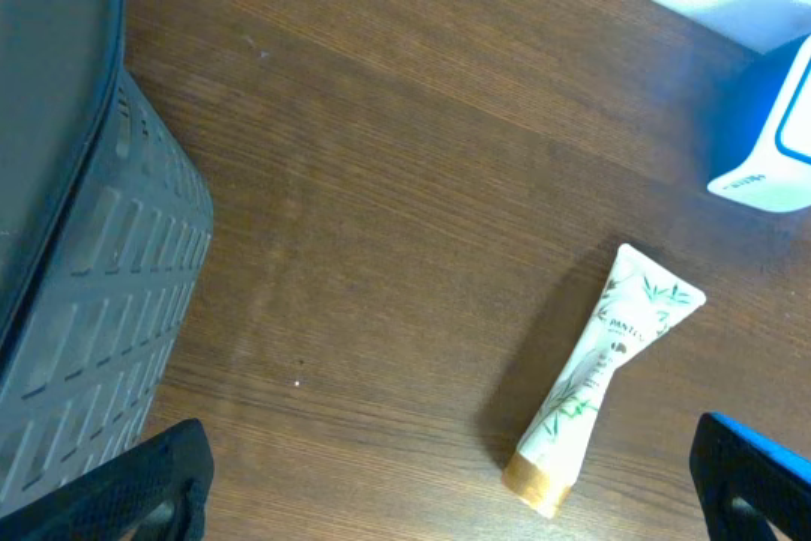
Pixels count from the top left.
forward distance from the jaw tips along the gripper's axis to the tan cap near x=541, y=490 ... 176 mm.
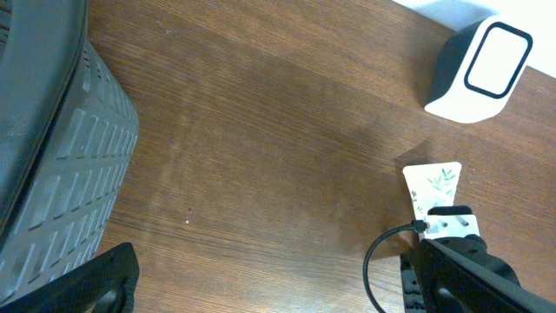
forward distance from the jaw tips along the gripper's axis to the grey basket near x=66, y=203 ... 67 mm.
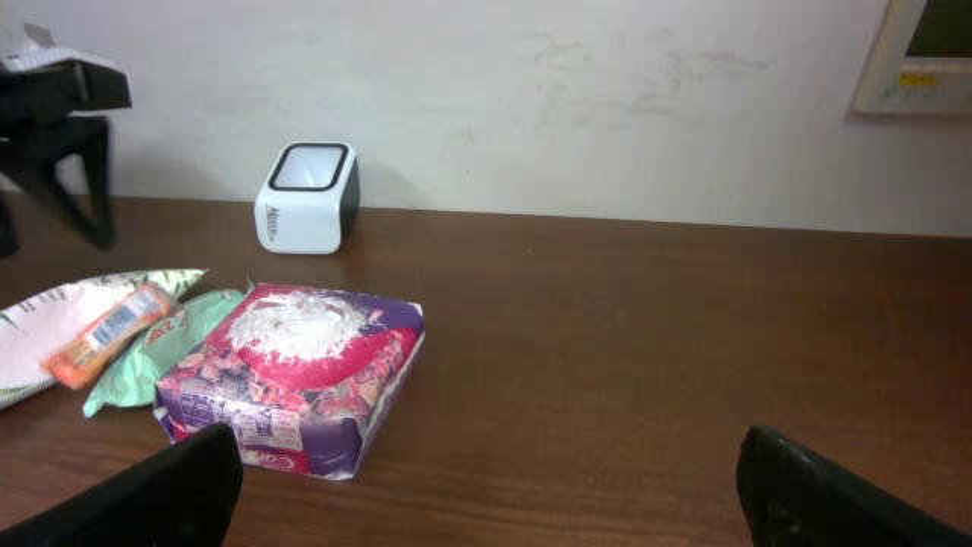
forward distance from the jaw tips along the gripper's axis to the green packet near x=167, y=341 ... 208 mm.
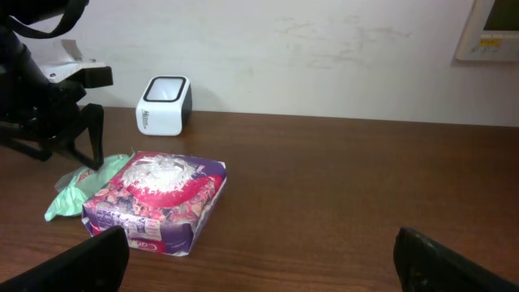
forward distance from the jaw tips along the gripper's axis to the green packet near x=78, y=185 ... 200 mm.
